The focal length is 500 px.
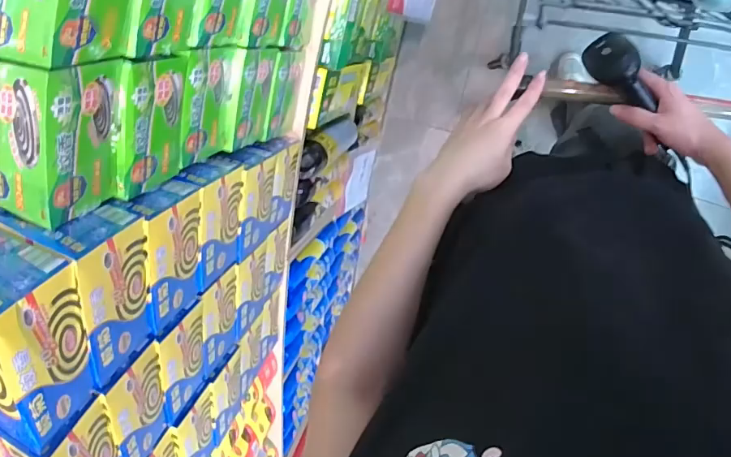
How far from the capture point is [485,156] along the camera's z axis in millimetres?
518

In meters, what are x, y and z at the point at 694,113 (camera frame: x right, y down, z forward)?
(0.351, -0.127, 0.447)

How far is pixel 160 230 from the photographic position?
486mm

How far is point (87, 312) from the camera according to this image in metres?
0.390

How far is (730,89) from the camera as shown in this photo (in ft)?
3.864

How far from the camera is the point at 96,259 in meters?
0.390

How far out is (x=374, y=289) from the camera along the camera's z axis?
46.6 centimetres

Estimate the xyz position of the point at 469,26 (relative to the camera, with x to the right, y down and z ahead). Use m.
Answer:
(0.292, -0.613, 1.407)

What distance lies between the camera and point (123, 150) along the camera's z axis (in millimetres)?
459

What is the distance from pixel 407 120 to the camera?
5.276ft

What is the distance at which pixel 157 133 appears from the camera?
49.6cm

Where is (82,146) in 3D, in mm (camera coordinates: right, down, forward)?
(-265, -68, 401)
